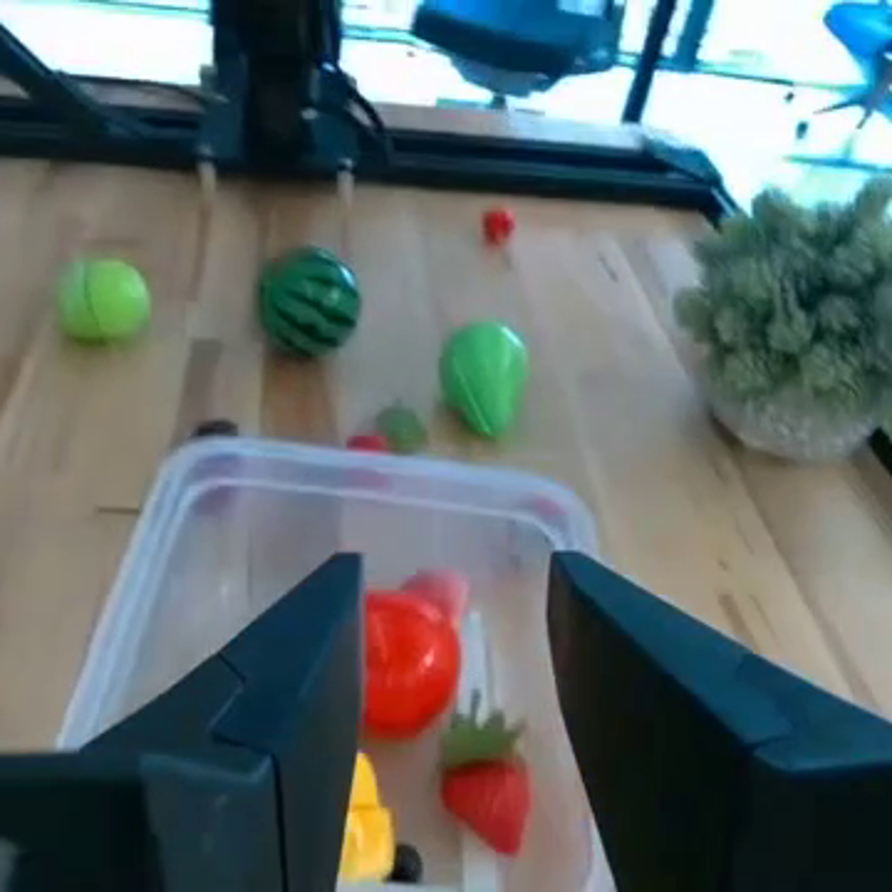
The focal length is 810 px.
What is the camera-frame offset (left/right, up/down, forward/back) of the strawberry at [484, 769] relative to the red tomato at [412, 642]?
Right by 1.0 inches, then down by 1.7 inches, then back by 0.4 inches

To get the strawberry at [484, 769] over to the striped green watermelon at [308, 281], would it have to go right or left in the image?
Left

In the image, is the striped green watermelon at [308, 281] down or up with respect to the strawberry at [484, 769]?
Up

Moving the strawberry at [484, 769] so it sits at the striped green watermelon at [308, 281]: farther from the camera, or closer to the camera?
Farther

